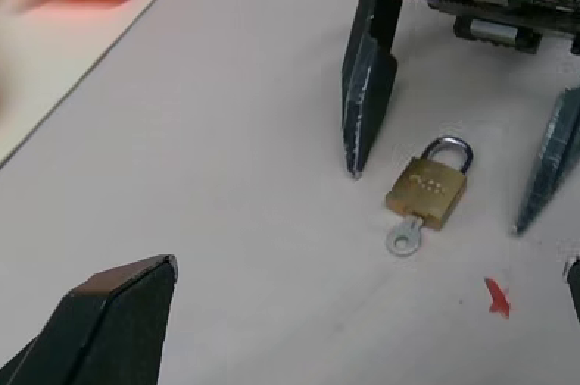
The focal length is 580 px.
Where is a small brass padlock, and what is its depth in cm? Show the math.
Pixel: (427, 193)
Opposite edges: (400, 178), (450, 211)
Size in the image = sqrt((450 - 400)^2 + (211 - 178)^2) = 60 px
Physical size: about 2.4 cm
Distance = focal length * physical size / size in the image = 580 * 2.4 / 60 = 23.2 cm
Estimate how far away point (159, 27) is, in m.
0.30
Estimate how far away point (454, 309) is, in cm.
20.2
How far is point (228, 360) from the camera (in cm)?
20.1
